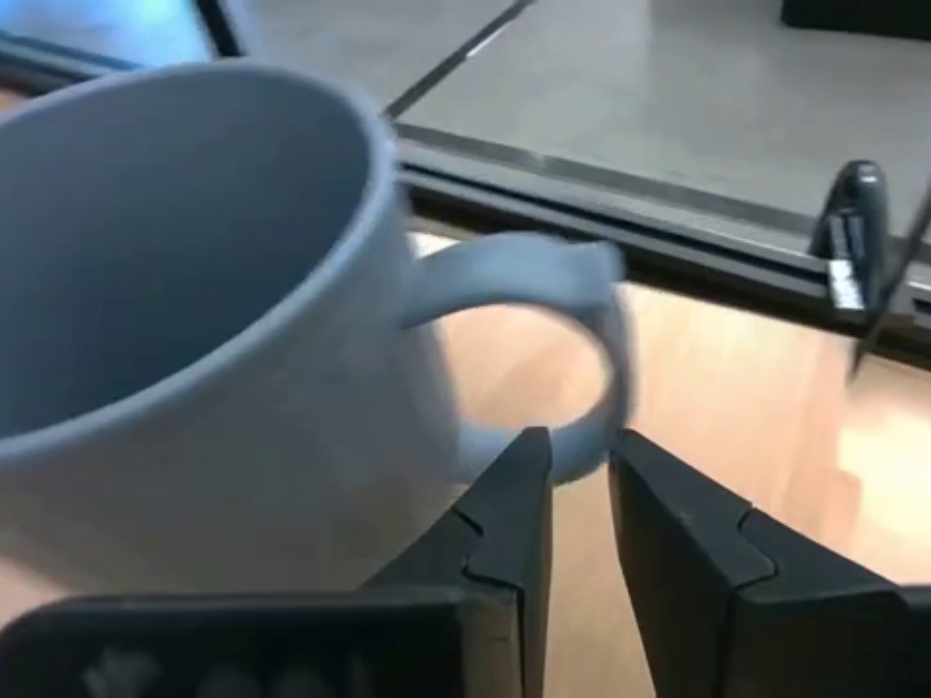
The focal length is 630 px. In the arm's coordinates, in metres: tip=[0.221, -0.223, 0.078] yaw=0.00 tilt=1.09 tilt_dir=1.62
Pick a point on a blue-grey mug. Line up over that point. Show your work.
Blue-grey mug: at (130, 291)
Spot straight below the gripper: (596, 474)
Error right in the image ≈ -0.097 m
Error up in the image ≈ 0.039 m
Image right, in the arm's axes = (cos(yaw), sin(yaw)) = (cos(0.00), sin(0.00)) = (1.000, 0.000)
Image up, in the arm's axes = (-sin(yaw), cos(yaw)) = (0.000, 1.000)
Move = error right * image right + error up * image up = -0.097 * (1.000, 0.000) + 0.039 * (0.000, 1.000) = (-0.097, 0.039) m
Target = tip + move = (0.221, -0.223) + (-0.097, 0.039) = (0.124, -0.184) m
Distance to move = sqrt((-0.097)^2 + 0.039^2) = 0.105 m
Lined up before moving (within 0.02 m)? 0.105 >= 0.02, so no
